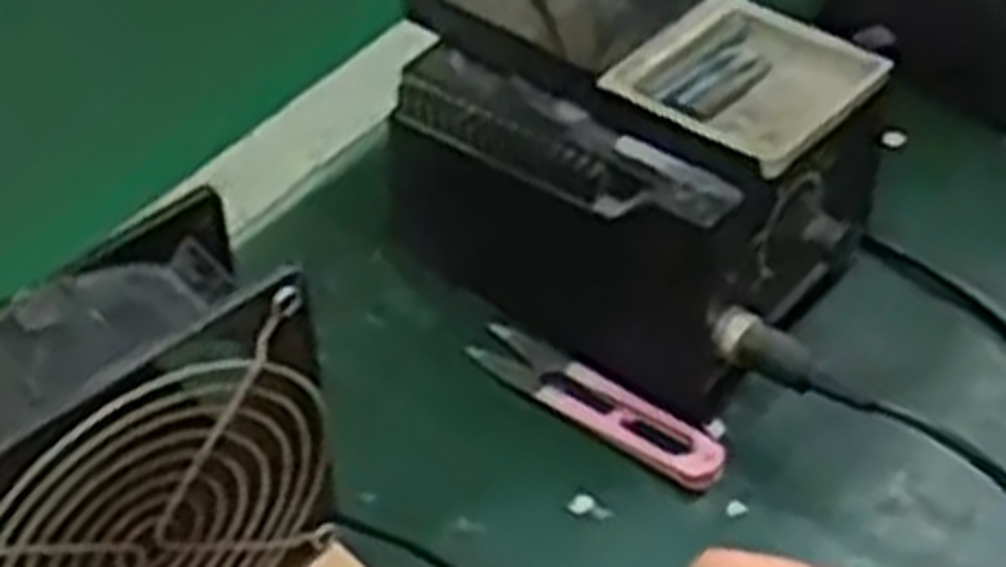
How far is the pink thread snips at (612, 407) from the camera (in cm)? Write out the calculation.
Opposite edges: (476, 345), (718, 481)
Actual size ≈ 10.0 cm
Size in pixels = √((718 - 476)² + (481 - 345)²) = 278 px
Focal length ≈ 1630 px
Depth = focal length · actual size / size in pixels = 1630 · 10.0 / 278 = 58.6 cm
